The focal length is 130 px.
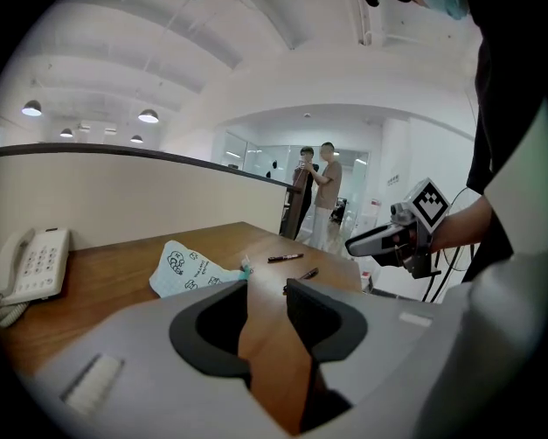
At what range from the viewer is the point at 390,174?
1.702 meters

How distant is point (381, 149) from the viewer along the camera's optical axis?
7.950ft

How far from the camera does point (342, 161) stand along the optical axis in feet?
11.653

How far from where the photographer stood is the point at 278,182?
1005 millimetres

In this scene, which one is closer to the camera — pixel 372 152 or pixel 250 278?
pixel 250 278

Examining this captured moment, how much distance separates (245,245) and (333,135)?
3805 millimetres

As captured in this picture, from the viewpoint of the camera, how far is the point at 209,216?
0.536 metres

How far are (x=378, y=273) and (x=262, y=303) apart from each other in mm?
1766

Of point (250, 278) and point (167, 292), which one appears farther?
point (250, 278)

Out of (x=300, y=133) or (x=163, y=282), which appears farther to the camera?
(x=300, y=133)

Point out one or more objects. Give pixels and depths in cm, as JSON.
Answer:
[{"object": "pouch", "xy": [183, 268], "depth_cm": 20.7}]

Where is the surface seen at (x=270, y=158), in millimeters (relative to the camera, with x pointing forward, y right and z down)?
(3993, -110, -1954)

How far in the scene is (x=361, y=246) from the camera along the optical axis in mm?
206

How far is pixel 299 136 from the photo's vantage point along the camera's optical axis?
3398 millimetres

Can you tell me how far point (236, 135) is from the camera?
3.477 m

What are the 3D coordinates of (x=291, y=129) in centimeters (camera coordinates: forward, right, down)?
(343.7, 52.5, -266.0)

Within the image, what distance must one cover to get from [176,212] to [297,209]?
4.610 feet

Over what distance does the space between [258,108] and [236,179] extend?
84.36 inches
